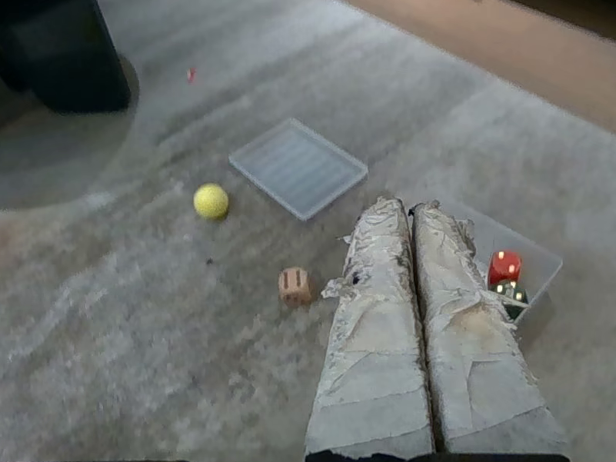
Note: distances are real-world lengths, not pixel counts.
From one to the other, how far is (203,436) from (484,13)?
1275 mm

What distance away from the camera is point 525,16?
1312 millimetres

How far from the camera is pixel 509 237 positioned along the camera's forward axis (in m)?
0.78

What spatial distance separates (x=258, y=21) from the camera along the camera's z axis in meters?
1.52

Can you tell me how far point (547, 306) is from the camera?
756 millimetres

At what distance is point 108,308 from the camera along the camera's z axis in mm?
924

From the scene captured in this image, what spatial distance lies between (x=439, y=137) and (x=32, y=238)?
2.873 feet

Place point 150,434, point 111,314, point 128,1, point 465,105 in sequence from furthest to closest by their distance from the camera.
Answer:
point 128,1 > point 465,105 > point 111,314 > point 150,434

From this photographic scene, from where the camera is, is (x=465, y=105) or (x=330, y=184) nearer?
(x=330, y=184)

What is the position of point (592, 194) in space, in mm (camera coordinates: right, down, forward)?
(538, -71, 881)

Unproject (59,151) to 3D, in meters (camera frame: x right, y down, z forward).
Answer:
(-0.590, -0.190, 1.262)

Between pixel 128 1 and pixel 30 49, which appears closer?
pixel 30 49

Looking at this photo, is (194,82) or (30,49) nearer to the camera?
(30,49)

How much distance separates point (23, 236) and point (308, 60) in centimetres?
78.7

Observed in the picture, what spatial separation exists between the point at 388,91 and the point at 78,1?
689 mm

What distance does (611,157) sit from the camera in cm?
93.1

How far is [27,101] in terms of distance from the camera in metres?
1.44

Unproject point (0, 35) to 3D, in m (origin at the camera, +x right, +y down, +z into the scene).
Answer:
(-0.678, -0.433, 1.194)

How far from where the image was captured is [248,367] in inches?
31.34

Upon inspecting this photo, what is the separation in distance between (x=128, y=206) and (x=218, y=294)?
13.10 inches

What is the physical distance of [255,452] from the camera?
0.71 m

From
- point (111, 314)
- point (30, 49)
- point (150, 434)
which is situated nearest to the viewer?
point (150, 434)

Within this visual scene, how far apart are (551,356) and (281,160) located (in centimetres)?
66.9
